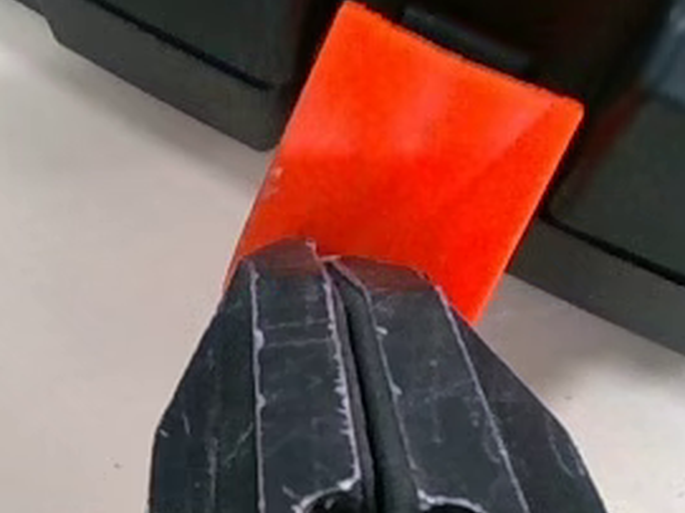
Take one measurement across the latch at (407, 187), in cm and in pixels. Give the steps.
Physical size ≈ 2.6 cm
Endpoints: (284, 132), (522, 239)
Apparent size = √((522 - 284)² + (239 - 132)²) = 261 px
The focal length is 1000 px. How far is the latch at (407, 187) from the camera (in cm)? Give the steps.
Distance = focal length · physical size / apparent size = 1000 · 2.6 / 261 = 10.0 cm
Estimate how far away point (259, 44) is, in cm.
11.7
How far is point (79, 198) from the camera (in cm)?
15.2
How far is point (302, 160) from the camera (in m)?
0.102
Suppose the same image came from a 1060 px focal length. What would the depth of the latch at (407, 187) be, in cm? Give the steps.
Distance = focal length · physical size / apparent size = 1060 · 2.6 / 261 = 10.6 cm
